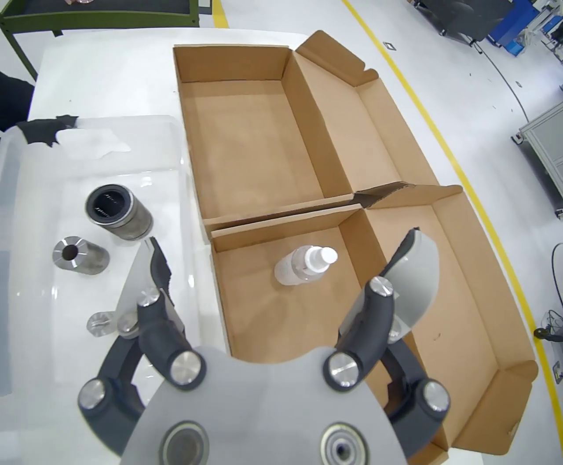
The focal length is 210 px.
Please report the distance between the lens and the slotted steel sleeve near column 78, row 256.
about 0.222 m
What's the distance to the small fitting near column 100, row 323 from the camera position?
about 0.210 m
Find the depth of the point at column 453, row 65.
about 1.919 m
What is the depth value of the small white bottle near column 304, row 264?
about 0.207 m
